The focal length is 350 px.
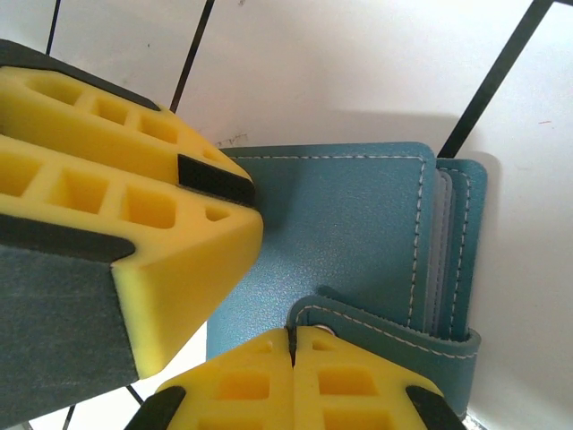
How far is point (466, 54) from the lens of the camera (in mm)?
89

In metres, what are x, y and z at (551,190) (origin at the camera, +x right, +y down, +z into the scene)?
(0.062, -0.007, 0.082)

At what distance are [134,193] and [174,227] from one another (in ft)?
0.04

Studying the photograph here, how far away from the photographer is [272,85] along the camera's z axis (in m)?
0.12

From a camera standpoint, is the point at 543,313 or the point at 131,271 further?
the point at 543,313

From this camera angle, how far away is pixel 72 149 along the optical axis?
7.9cm

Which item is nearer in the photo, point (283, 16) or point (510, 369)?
point (510, 369)

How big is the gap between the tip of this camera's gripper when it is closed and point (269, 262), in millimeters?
25

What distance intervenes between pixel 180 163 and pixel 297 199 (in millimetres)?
32

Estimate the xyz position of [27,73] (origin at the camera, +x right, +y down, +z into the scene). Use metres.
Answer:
(-0.058, -0.033, 0.079)

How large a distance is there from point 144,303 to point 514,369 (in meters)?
0.09

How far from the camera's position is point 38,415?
71mm

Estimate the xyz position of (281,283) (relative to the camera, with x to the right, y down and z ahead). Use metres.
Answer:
(-0.001, 0.019, 0.103)

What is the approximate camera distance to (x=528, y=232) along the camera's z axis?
0.279 feet

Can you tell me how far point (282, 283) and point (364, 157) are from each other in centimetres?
4.2

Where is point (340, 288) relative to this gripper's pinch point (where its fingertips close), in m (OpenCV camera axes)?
(0.012, -0.016, 0.000)

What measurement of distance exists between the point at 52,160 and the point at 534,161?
0.10 metres

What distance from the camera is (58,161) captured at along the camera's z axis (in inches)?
2.48

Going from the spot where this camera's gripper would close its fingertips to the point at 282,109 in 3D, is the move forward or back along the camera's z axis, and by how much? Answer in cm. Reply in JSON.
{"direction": "forward", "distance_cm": 2.4}

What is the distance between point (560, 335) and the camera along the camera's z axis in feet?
0.27

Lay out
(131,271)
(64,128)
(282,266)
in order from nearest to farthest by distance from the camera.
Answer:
1. (131,271)
2. (64,128)
3. (282,266)

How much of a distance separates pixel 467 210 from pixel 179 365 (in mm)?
128

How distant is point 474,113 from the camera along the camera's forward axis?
0.09 meters

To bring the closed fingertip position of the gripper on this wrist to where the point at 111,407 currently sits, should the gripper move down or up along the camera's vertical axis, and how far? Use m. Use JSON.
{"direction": "down", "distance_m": 0.061}

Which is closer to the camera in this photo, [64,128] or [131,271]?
[131,271]

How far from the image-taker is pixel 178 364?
15.1 centimetres

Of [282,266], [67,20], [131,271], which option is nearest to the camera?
[131,271]
